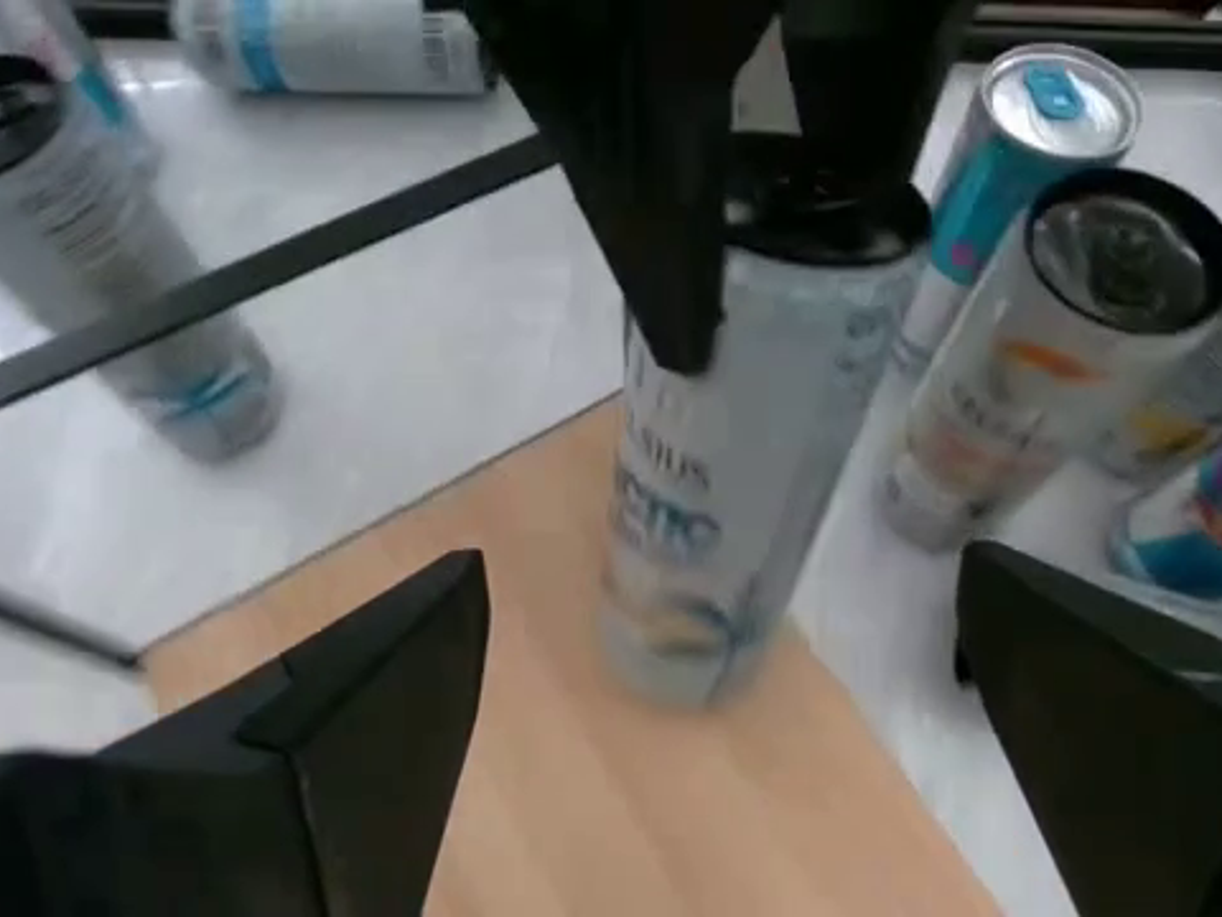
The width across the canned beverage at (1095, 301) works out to 51 millimeters.
